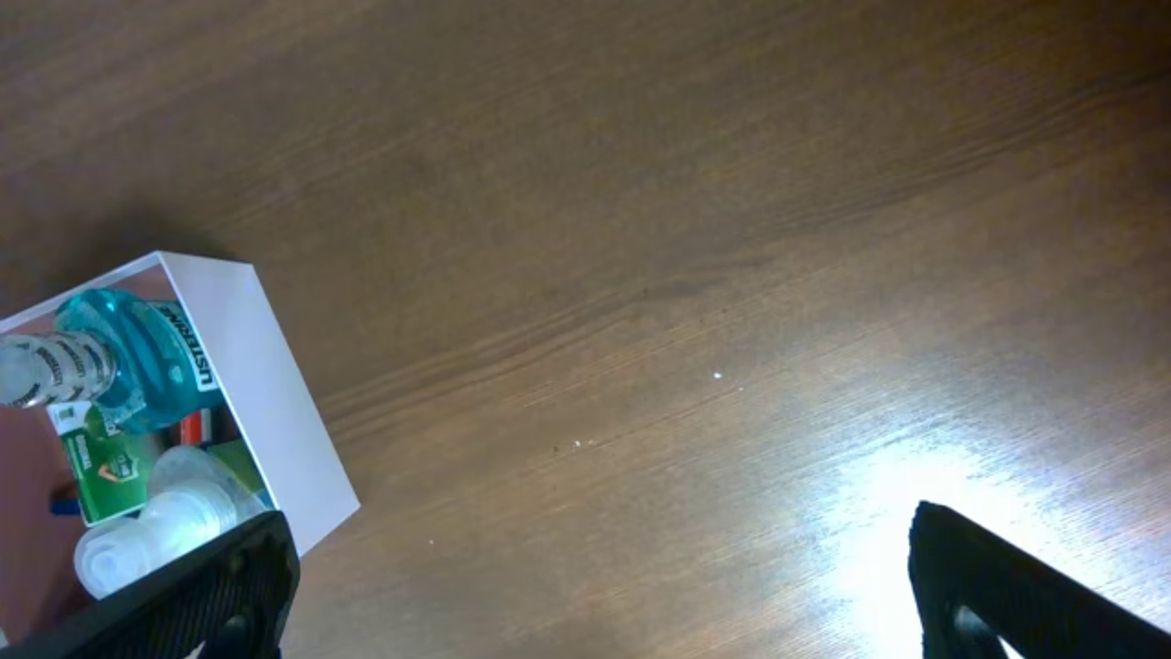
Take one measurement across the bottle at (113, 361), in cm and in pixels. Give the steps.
Physical size ~ 6.3 cm
Endpoints: (102, 413), (128, 293)
Size in pixels = sqrt((128 - 102)**2 + (413 - 293)**2) = 123 px
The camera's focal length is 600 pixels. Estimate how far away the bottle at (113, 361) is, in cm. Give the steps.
Depth = focal length * physical size / size in pixels = 600 * 6.3 / 123 = 30.7 cm
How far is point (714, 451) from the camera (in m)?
0.419
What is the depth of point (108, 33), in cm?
42.1
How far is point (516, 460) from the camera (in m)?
0.422
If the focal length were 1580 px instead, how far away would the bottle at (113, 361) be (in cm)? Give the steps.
Depth = focal length * physical size / size in pixels = 1580 * 6.3 / 123 = 80.9 cm
